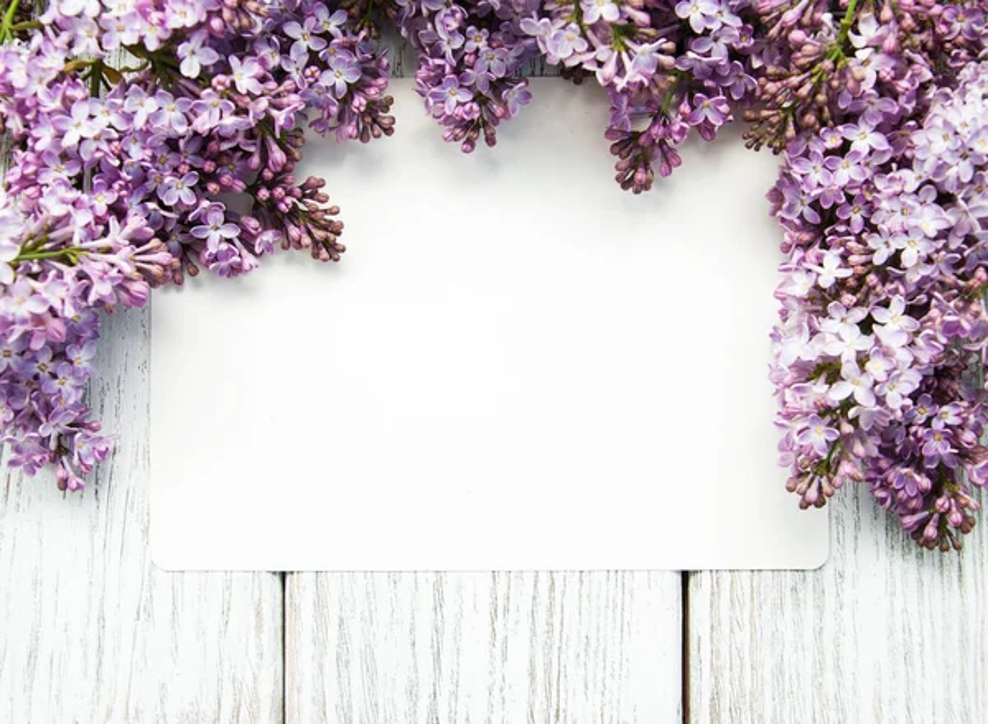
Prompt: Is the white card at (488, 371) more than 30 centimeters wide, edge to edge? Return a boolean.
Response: false

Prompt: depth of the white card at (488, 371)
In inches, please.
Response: 17.9 inches

